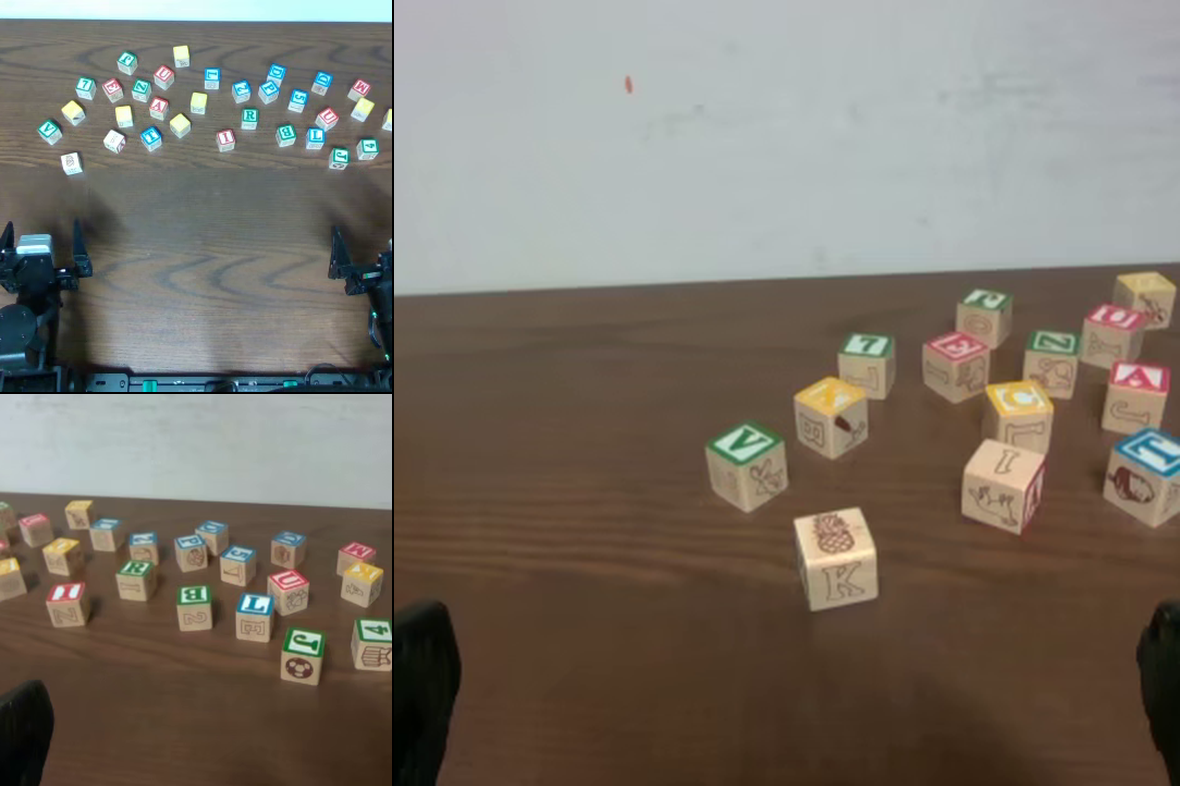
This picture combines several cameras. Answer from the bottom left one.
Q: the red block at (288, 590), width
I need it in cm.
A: 4.0
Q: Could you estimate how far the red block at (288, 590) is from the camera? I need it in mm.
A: 379
